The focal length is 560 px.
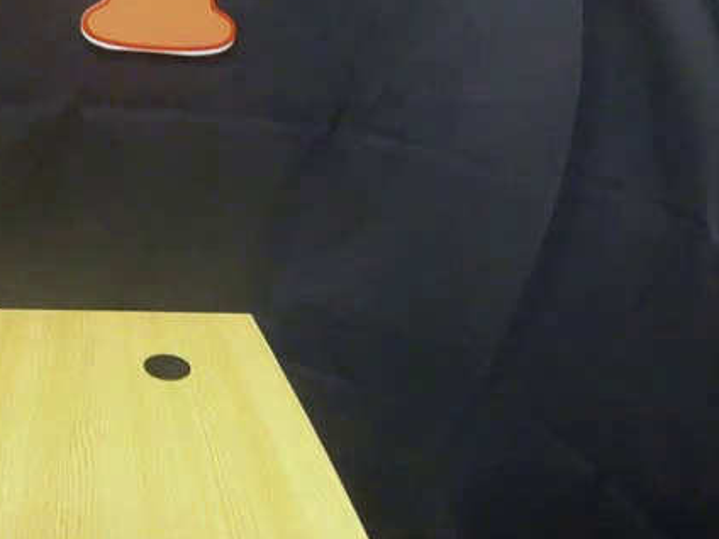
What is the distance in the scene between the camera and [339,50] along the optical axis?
0.61m

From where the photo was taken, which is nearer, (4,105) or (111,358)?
(4,105)

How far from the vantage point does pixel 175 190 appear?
2.010 feet

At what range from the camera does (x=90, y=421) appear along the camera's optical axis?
44.8 centimetres

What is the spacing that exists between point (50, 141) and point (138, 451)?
0.39 metres

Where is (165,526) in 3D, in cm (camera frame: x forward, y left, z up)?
(36.2, 13.4, -22.5)

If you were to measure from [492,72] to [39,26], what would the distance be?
0.50 metres

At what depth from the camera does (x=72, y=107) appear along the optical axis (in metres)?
0.51

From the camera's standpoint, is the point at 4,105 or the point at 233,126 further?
the point at 233,126

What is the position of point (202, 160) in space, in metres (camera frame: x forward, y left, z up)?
(0.608, 0.172, 0.144)

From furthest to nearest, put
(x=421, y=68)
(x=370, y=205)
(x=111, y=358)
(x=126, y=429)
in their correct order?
1. (x=370, y=205)
2. (x=421, y=68)
3. (x=111, y=358)
4. (x=126, y=429)

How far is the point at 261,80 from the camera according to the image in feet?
1.93

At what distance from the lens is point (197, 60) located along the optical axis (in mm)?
543

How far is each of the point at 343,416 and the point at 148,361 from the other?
0.34 meters

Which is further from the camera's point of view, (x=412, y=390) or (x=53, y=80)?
(x=412, y=390)

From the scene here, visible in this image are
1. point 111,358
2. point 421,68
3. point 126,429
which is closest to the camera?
point 126,429

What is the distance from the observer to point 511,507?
65.7 cm

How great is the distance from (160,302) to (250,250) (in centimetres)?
14.5

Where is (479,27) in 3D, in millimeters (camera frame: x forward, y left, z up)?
(598, -183, 318)

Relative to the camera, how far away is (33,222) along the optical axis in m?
0.55

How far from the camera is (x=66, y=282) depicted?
2.017ft

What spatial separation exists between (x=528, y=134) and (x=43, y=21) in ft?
1.77

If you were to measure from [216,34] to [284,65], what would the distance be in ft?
0.28
